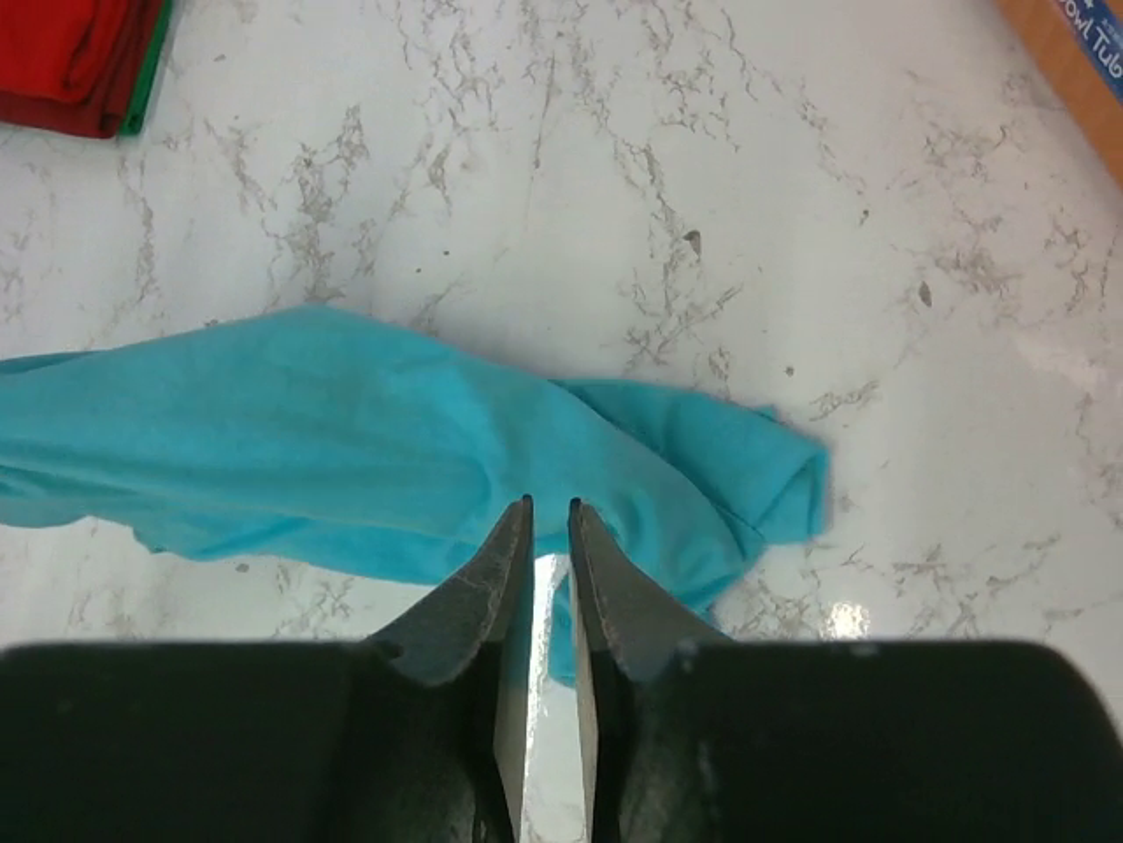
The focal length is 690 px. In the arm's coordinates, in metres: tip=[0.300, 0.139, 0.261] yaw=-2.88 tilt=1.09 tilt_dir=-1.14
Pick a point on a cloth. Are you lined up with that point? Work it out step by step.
Cloth: pixel (325, 438)
Going straight down, the gripper lands at: (683, 543)
Error right in the picture: about -0.165 m
Error up in the picture: about 0.052 m
Picture right, in the arm's axes = (cos(yaw), sin(yaw)) = (cos(-2.88), sin(-2.88)) = (-0.966, -0.259)
Picture up, in the arm's axes = (-sin(yaw), cos(yaw)) = (0.259, -0.966)
Move = error right * picture right + error up * picture up = -0.165 * (-0.966, -0.259) + 0.052 * (0.259, -0.966) = (0.173, -0.007) m
Goal = tip + move = (0.300, 0.139) + (0.173, -0.007) = (0.473, 0.132) m
Distance to move = sqrt(0.173^2 + (-0.007)^2) = 0.173 m
Lined up (within 0.02 m)? 0.173 >= 0.02, so no
